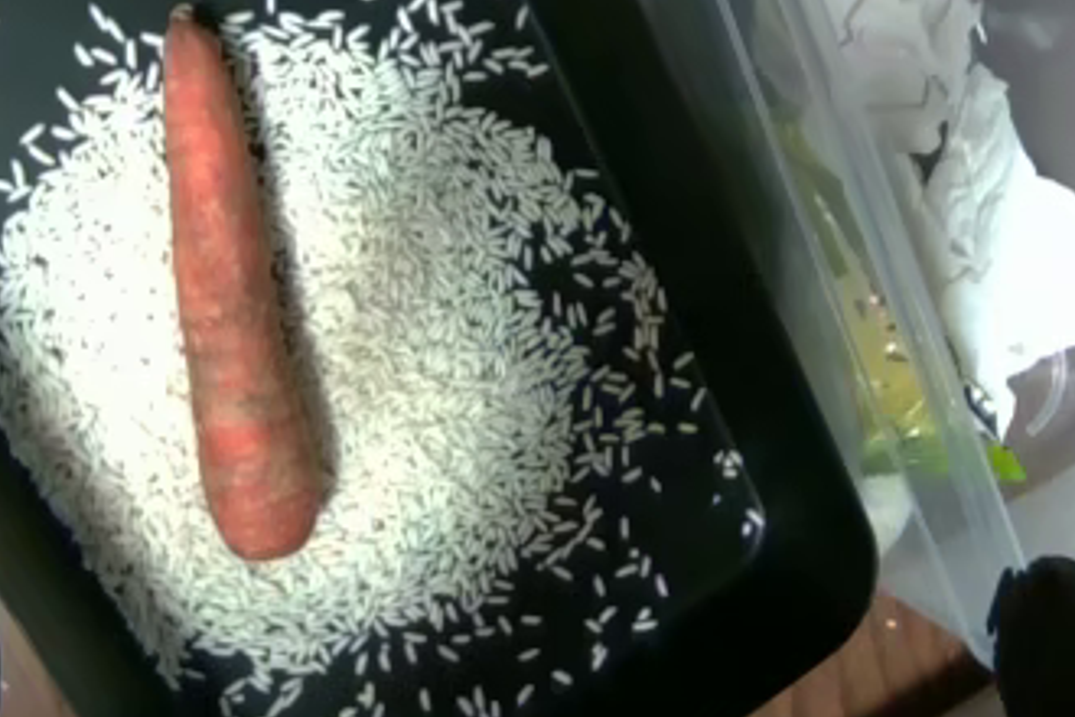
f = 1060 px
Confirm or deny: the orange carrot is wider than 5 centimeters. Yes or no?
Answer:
No
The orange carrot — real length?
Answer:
Roughly 12.6 centimeters
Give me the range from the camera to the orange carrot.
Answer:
Roughly 25.0 centimeters
